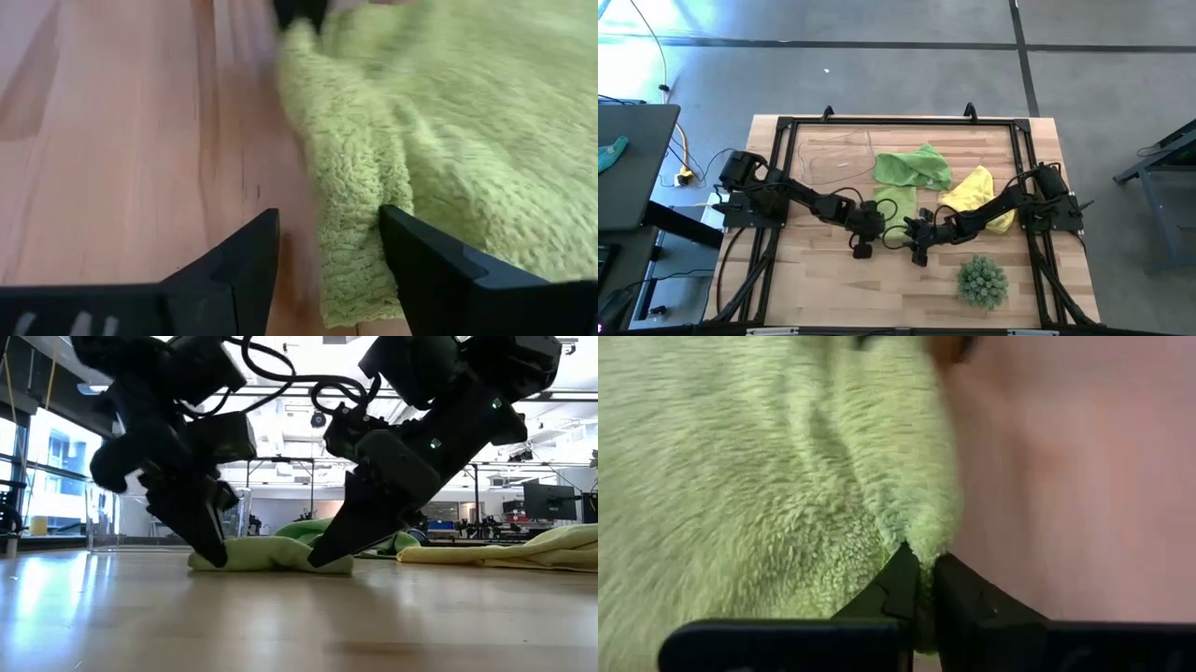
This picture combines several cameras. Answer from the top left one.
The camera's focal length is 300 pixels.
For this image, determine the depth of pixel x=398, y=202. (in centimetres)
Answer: 11 cm
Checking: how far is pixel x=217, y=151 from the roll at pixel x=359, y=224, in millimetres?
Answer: 64 mm
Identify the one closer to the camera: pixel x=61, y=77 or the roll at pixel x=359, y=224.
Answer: The roll at pixel x=359, y=224
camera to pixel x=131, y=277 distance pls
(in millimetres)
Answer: 106 mm
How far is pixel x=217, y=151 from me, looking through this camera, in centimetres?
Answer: 12 cm
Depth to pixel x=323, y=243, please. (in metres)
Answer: 0.10 m
